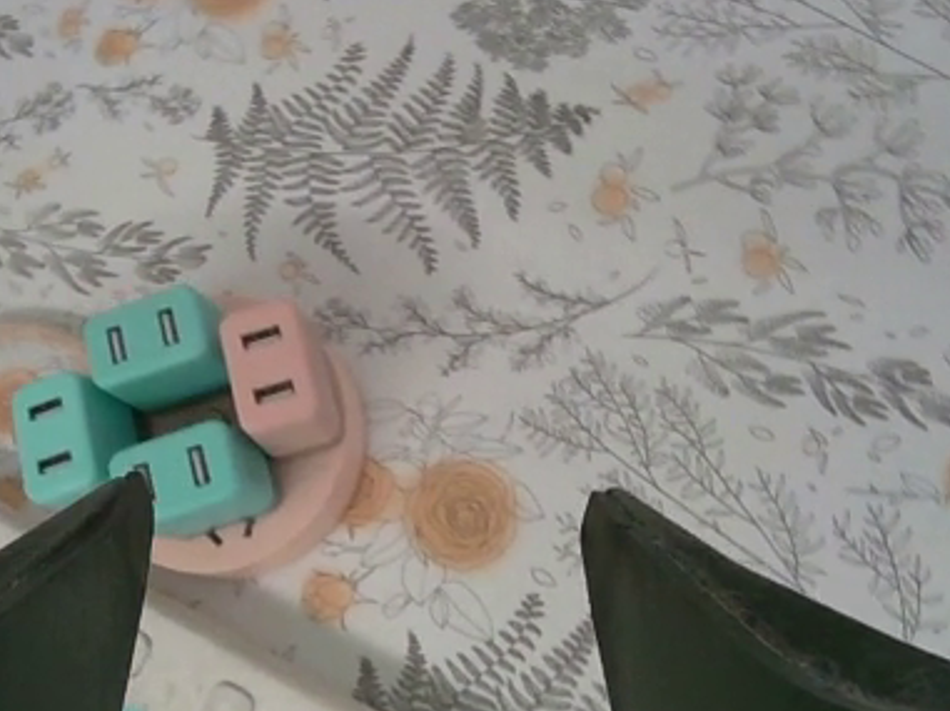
In an upside-down mirrored copy of this picture, flipped only top to bottom, which half holds the pink plug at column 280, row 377: left or right? left
To centre the pink plug, which direction would be productive to pan, left or right? left
